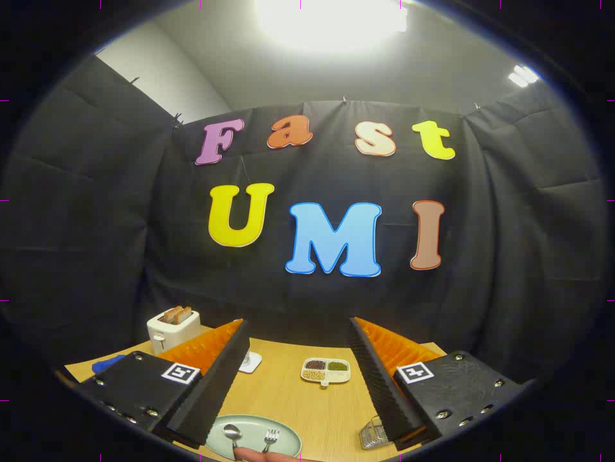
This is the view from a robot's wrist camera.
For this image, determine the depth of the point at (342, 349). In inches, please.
26.7
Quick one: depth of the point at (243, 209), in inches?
34.6
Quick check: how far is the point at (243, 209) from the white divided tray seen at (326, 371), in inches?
30.9
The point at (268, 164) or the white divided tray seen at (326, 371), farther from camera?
point at (268, 164)
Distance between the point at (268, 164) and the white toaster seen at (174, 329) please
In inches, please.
32.5
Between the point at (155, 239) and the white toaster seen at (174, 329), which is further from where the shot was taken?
point at (155, 239)
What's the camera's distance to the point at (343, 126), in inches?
33.6
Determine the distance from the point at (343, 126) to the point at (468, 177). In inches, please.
24.7
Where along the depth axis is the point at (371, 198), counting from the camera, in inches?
30.5
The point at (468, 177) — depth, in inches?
27.5
